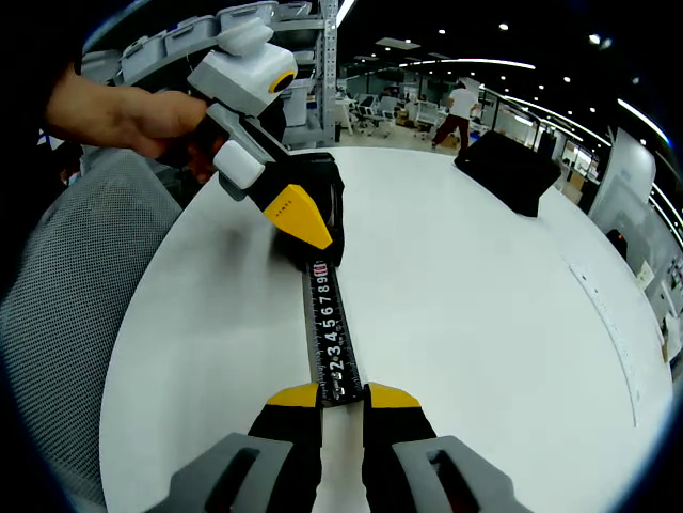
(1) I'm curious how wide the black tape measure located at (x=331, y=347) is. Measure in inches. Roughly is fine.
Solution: 1 in
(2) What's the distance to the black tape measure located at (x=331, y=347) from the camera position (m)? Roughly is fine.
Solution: 0.13 m
